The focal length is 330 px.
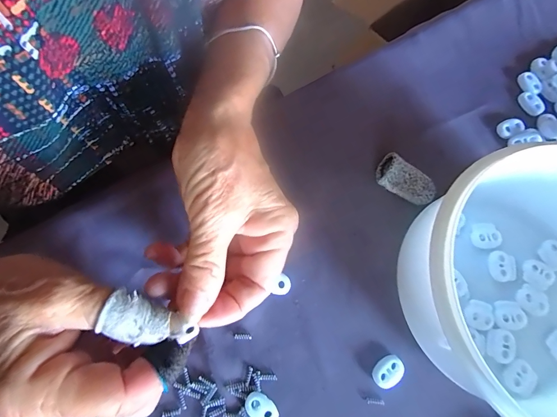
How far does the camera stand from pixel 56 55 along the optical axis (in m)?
0.17

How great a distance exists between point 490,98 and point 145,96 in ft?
0.95

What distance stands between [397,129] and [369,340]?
0.558 feet

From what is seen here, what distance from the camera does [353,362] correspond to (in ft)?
0.77

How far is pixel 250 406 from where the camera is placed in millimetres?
213

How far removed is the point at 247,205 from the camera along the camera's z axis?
0.18m

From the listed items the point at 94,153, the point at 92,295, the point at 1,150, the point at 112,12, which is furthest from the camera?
the point at 94,153

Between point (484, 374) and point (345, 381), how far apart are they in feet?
0.29

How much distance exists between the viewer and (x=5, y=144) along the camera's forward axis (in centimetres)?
18.9

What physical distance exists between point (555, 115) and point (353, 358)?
26.7 cm

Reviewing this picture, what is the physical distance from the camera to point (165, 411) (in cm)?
20.8

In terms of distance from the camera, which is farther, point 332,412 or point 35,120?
point 332,412

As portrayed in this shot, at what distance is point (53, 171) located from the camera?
22.6 cm

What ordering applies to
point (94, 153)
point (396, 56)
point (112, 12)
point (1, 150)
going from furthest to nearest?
point (396, 56)
point (94, 153)
point (1, 150)
point (112, 12)

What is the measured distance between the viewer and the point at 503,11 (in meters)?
0.34

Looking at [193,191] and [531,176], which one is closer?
[193,191]

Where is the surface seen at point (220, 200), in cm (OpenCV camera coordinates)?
(-3.0, -0.4, 16.5)

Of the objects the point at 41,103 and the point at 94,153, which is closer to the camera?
the point at 41,103

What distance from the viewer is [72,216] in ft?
0.75

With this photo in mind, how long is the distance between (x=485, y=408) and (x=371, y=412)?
75 millimetres

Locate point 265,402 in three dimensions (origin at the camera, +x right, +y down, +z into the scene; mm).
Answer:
(-10, 125, 215)

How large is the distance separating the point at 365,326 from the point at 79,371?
7.08 inches

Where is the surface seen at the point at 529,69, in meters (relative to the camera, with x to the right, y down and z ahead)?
(0.221, -0.125, 0.315)
